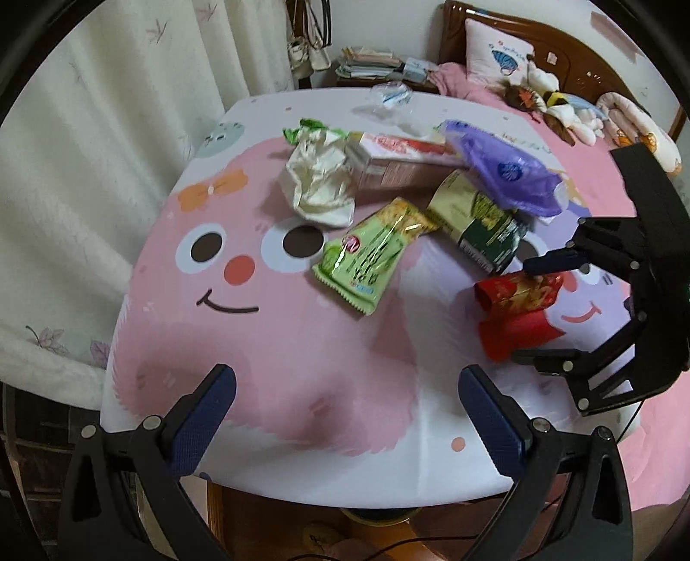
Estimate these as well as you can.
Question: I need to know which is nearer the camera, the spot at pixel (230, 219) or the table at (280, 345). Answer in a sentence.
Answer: From the camera's viewpoint, the closer of the spot at pixel (230, 219) and the table at (280, 345) is the table at (280, 345).

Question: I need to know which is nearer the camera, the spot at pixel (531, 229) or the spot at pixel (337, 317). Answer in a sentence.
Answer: From the camera's viewpoint, the closer of the spot at pixel (531, 229) and the spot at pixel (337, 317) is the spot at pixel (337, 317).

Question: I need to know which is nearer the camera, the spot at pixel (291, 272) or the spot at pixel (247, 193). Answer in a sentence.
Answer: From the camera's viewpoint, the closer of the spot at pixel (291, 272) and the spot at pixel (247, 193) is the spot at pixel (291, 272).

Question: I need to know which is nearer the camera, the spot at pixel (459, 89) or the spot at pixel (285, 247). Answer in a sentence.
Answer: From the camera's viewpoint, the closer of the spot at pixel (459, 89) and the spot at pixel (285, 247) is the spot at pixel (285, 247).

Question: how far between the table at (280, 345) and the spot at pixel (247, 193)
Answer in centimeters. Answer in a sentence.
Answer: A string stretched from the table at (280, 345) to the spot at pixel (247, 193) would measure 19.6 centimeters.

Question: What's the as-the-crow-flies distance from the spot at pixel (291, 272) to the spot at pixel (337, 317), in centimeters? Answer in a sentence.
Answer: Taking depth into account, the spot at pixel (291, 272) and the spot at pixel (337, 317) are 6.2 centimeters apart.

